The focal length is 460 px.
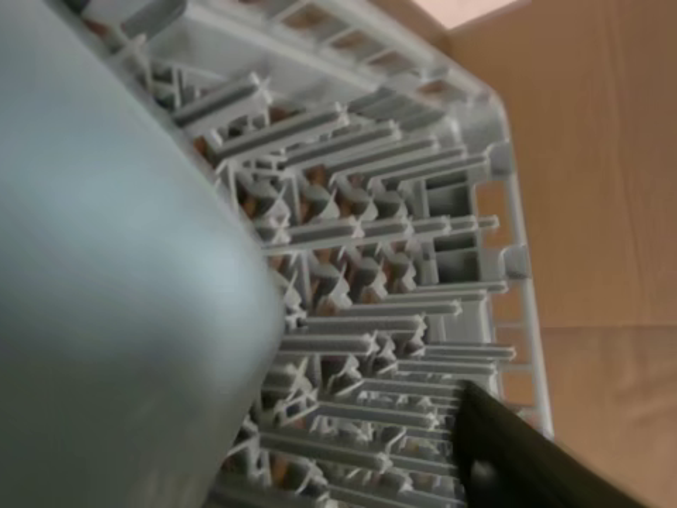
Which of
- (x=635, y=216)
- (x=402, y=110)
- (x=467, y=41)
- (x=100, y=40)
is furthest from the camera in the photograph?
(x=467, y=41)

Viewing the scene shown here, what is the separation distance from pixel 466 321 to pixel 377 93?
0.226 meters

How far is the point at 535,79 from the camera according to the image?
583mm

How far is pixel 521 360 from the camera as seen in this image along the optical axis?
42.9 cm

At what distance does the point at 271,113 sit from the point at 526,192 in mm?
406

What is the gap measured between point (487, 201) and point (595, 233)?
0.196 metres

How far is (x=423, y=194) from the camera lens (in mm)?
462

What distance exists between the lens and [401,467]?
14.28 inches

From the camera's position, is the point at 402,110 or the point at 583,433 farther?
the point at 583,433

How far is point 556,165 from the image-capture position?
0.575 meters

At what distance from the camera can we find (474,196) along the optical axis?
0.449 m

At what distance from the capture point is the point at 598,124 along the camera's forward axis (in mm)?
548

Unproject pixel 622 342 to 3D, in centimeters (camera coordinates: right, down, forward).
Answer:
(32.4, 10.1, 54.9)

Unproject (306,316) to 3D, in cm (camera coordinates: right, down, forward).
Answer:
(-2.1, 4.0, 29.5)

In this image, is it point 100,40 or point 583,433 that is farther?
point 583,433

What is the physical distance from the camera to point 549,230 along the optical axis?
58.5 cm

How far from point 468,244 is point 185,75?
31.2 cm
